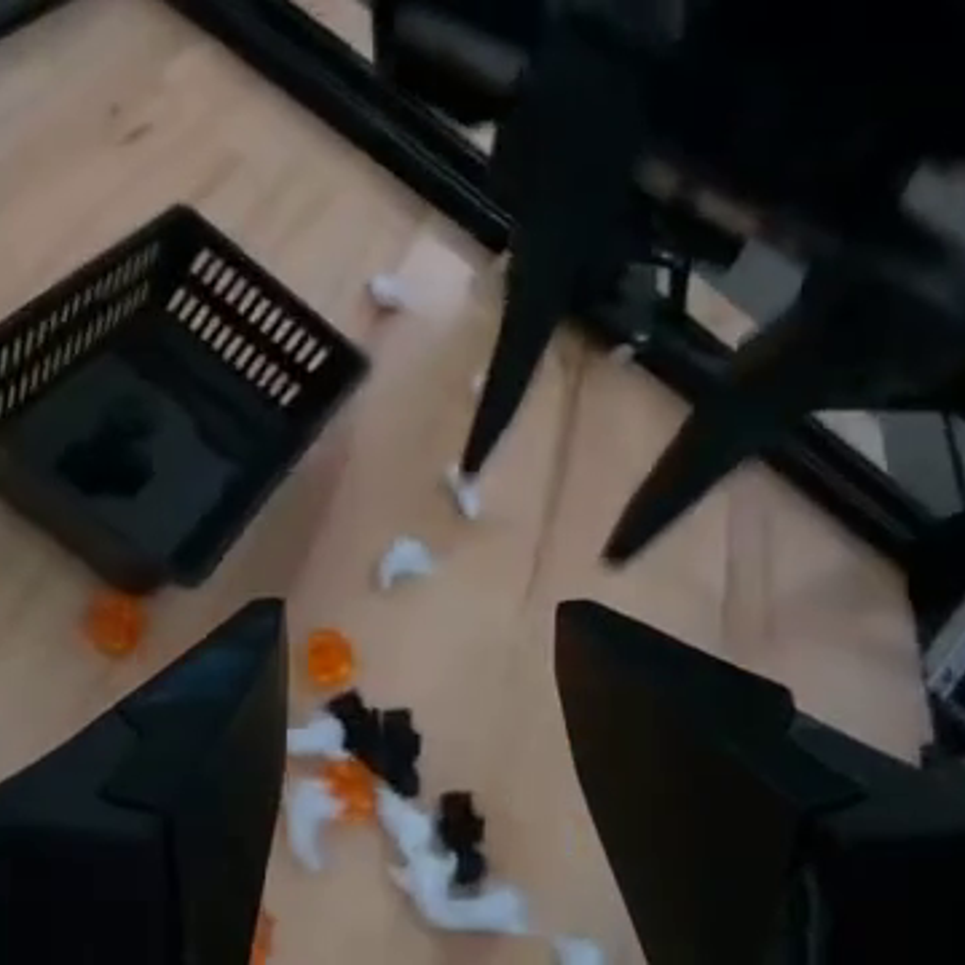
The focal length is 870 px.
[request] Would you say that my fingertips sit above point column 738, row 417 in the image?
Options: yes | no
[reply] no
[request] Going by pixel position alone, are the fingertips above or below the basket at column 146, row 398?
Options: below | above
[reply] below
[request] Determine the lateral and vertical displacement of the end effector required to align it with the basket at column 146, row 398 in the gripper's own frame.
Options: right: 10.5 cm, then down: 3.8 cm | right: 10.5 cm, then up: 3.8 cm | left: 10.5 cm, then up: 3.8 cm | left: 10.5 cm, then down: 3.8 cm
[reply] left: 10.5 cm, then down: 3.8 cm
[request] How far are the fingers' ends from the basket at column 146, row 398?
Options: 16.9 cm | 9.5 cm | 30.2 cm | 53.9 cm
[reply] 30.2 cm
